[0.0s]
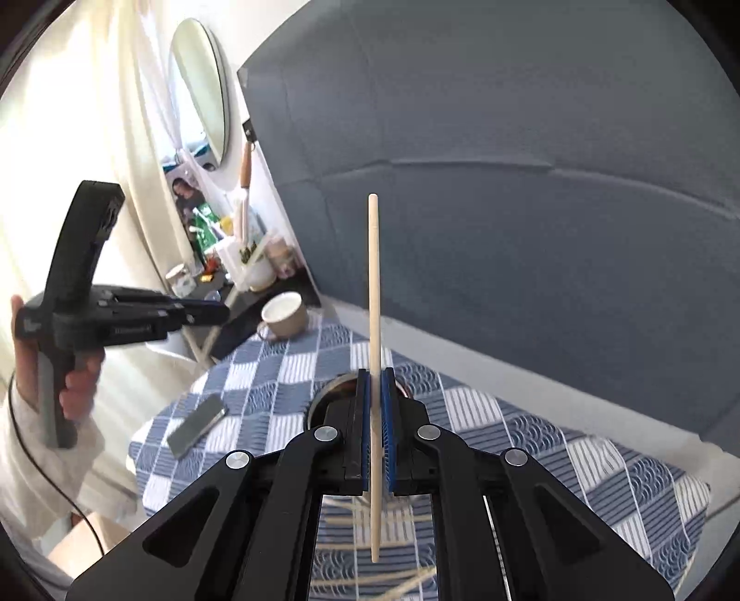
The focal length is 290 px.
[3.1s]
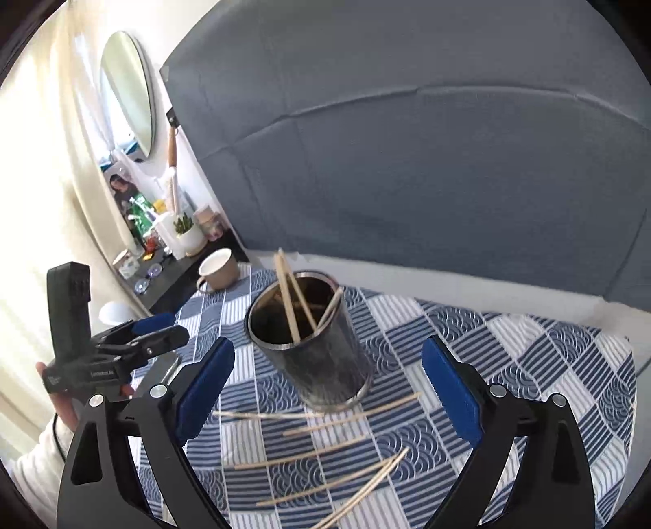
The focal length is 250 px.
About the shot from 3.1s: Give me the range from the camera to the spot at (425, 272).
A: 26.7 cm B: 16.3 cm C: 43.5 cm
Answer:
C
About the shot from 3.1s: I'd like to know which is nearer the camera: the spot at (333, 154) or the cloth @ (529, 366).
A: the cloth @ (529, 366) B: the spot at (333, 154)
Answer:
A
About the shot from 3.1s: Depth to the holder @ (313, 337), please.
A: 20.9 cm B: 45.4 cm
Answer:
A
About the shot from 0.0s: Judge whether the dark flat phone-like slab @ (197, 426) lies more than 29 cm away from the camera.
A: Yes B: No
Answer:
A
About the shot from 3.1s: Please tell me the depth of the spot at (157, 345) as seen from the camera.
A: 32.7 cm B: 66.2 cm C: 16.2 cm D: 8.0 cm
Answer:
C
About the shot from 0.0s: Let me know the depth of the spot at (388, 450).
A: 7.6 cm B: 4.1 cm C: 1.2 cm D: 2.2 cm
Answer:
A
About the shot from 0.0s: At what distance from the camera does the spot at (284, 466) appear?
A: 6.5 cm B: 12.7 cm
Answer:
A
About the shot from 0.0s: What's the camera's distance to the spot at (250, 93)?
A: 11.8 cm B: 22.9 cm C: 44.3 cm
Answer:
C
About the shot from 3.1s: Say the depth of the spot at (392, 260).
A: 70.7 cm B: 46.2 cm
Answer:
B
